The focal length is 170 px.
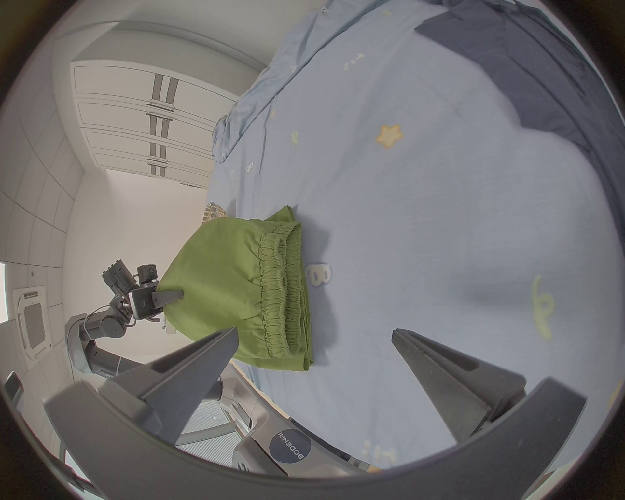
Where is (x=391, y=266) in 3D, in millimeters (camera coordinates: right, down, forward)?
(80, 16, 160)

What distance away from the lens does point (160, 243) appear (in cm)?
211.5

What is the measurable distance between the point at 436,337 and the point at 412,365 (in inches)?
3.29

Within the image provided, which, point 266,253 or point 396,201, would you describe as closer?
point 396,201

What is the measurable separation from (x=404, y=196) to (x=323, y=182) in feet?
0.41

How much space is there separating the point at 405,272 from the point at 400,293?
0.02 m

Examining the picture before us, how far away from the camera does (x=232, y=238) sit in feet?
0.83

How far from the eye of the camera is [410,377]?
0.13 metres

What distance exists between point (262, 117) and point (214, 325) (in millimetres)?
661

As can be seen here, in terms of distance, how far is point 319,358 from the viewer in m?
0.21

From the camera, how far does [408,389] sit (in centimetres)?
12.4

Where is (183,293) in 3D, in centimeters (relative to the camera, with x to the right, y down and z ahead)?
(-20.8, 6.9, 22.6)

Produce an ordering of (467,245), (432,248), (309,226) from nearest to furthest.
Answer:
(467,245) < (432,248) < (309,226)

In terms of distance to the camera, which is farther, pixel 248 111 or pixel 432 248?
pixel 248 111

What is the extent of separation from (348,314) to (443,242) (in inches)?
5.02

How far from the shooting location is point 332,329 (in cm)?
20.3

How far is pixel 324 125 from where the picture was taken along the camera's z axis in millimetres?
255

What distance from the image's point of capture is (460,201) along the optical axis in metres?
0.12

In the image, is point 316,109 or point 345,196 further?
point 316,109

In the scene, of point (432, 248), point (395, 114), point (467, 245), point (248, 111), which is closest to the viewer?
point (467, 245)

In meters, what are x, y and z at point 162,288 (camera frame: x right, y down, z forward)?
(-0.260, 0.066, 0.228)

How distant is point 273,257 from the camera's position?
0.22 meters

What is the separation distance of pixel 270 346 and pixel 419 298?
17.8 centimetres
